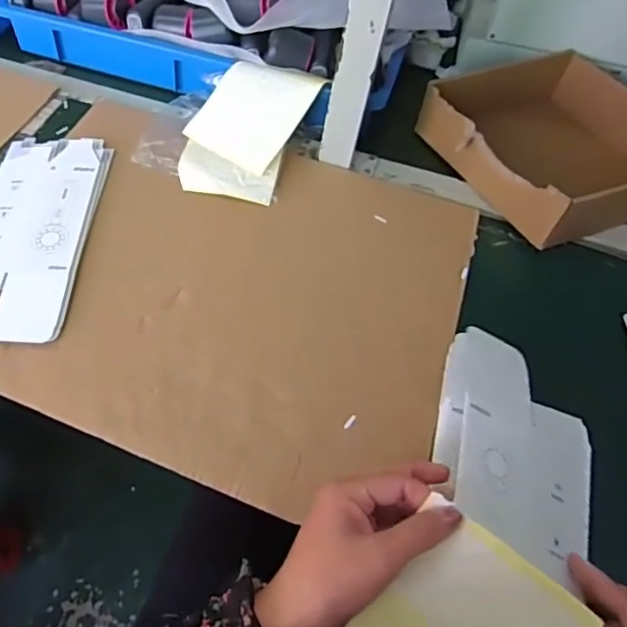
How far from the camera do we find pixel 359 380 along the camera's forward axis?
560 millimetres

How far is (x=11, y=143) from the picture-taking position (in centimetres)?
65.6

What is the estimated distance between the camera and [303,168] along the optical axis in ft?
2.288

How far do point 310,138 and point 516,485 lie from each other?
1.512 feet

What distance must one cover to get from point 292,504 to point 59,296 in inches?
11.62

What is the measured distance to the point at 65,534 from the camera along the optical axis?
1087mm

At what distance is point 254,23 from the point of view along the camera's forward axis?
66.4 centimetres

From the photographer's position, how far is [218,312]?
57.2cm

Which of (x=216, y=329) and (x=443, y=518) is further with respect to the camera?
(x=216, y=329)

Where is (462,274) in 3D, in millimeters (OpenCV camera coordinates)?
(150, -45, 649)

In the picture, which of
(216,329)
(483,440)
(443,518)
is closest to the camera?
(443,518)

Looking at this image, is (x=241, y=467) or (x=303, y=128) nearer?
(x=241, y=467)

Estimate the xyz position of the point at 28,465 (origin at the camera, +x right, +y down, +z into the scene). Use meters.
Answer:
(-0.572, 0.302, 1.085)

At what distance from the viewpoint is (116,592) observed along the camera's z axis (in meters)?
1.074

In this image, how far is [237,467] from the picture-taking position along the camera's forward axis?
19.38 inches

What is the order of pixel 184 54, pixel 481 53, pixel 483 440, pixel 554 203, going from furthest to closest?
pixel 481 53 → pixel 184 54 → pixel 554 203 → pixel 483 440

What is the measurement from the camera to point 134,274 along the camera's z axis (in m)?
0.587

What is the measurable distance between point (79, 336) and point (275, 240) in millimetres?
233

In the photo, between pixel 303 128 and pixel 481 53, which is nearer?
pixel 303 128

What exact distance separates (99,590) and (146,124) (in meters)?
0.870

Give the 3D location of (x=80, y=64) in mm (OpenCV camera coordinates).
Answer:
(-339, -361, 760)

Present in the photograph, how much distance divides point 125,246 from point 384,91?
1.205ft

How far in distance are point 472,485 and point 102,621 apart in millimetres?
887
